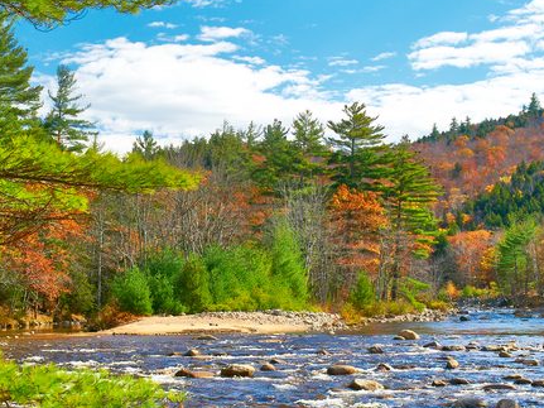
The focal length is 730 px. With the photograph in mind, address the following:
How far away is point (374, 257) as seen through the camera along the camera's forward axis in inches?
1785

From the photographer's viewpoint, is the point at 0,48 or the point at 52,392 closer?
the point at 52,392

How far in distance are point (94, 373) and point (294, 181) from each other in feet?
169

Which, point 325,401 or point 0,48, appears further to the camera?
point 0,48

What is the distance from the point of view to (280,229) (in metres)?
40.4

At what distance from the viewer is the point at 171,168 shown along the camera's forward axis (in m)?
4.63

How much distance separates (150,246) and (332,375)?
2424cm

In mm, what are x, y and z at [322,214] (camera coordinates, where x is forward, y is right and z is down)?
(44443, 2985, 568)

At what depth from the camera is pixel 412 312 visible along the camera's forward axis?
151 ft

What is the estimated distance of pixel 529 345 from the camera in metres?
25.0

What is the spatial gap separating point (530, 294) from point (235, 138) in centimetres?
2753

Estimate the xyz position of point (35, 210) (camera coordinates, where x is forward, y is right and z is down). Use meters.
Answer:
(5.06, -1.65, 0.04)

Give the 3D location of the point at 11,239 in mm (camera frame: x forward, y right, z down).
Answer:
(5128, -1844, 248)

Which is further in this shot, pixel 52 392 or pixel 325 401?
pixel 325 401

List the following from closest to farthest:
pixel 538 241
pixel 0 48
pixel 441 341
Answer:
pixel 441 341 < pixel 0 48 < pixel 538 241

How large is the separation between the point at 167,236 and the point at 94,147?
38.0 metres

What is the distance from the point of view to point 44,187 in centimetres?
490

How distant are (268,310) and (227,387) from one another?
71.5 ft

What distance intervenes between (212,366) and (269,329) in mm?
14118

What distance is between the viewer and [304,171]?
55689 mm

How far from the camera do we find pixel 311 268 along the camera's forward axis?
43003 mm

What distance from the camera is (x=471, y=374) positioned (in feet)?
57.6

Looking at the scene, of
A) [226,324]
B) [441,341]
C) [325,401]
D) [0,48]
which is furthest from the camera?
[0,48]
